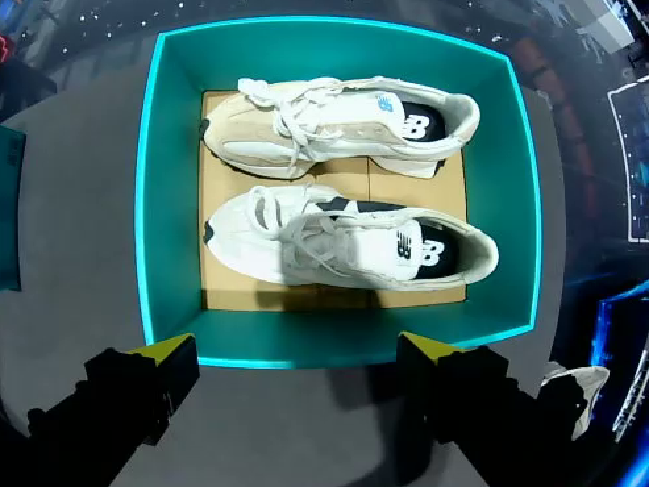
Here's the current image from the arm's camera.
Assess if pixel (x=141, y=300) is at a larger distance from the camera than pixel (x=196, y=83).
A. No B. Yes
A
Camera distance of pixel (x=394, y=319)?
A. 30.0 cm B. 19.5 cm
A
how far away is pixel (x=313, y=95) from the camera in this shot
A. 22.5 cm B. 16.0 cm C. 11.4 cm
A
